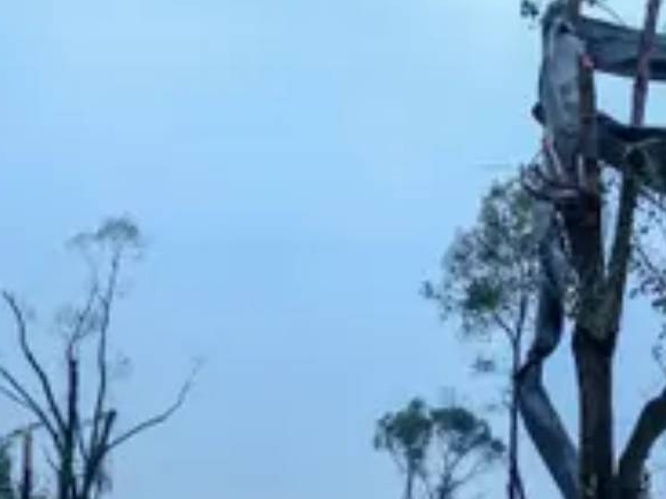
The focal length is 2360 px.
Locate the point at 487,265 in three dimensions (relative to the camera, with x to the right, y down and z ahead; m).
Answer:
(2.36, 0.25, 36.23)

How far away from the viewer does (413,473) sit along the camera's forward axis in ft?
240

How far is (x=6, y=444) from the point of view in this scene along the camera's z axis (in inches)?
2451

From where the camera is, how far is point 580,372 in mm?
18411

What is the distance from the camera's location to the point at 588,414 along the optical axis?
725 inches

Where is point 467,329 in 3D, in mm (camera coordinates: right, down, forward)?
(2160, 1290, 37901)

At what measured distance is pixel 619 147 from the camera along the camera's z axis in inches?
703

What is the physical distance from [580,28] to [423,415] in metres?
54.8

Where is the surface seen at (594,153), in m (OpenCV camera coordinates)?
(1.98, -0.73, 17.86)

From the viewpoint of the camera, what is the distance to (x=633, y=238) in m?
18.3

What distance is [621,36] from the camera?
1833cm

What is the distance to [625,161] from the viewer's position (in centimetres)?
1790

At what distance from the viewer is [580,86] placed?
705 inches
